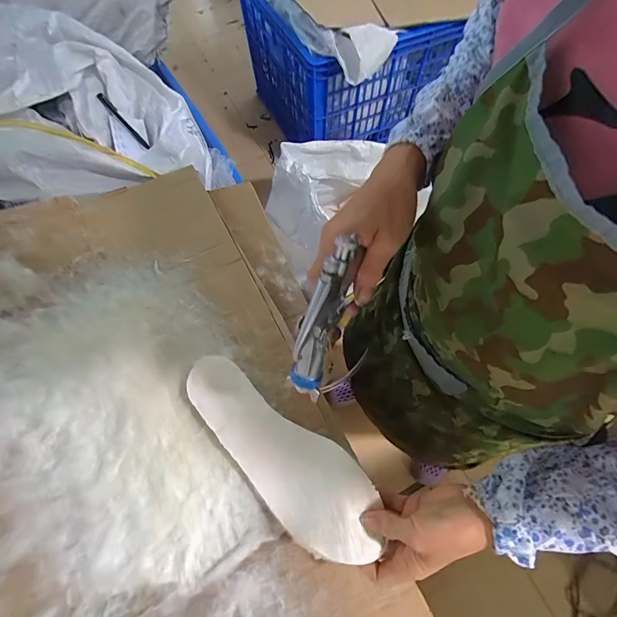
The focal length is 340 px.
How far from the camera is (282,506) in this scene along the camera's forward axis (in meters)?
0.347

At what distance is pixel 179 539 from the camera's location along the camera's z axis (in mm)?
356

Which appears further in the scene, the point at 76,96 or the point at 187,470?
the point at 76,96

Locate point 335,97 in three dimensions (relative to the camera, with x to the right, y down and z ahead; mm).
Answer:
(96, -743, 1186)

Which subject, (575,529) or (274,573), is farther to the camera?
(274,573)

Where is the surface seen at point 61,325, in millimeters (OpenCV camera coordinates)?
(-327, 22, 446)

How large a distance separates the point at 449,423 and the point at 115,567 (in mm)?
421

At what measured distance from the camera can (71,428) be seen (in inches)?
15.64

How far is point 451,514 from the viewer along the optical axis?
28.4cm

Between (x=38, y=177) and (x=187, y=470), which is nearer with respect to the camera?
(x=187, y=470)

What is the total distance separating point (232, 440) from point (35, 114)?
68.1 centimetres

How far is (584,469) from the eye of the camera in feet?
0.934

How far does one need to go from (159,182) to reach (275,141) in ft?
3.950

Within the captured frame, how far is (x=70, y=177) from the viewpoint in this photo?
23.39 inches

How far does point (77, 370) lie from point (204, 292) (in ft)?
0.600

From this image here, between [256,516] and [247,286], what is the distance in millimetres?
280

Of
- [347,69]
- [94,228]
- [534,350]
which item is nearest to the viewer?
[534,350]

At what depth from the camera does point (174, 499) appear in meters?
0.369

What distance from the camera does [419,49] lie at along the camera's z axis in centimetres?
114.5

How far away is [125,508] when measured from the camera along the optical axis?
36.7cm

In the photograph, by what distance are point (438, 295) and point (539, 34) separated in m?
0.174

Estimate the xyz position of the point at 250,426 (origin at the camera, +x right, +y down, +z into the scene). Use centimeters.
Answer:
(-6.6, 13.4, 38.3)

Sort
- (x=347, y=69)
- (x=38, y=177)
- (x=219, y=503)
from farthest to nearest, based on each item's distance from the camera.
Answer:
(x=347, y=69), (x=38, y=177), (x=219, y=503)
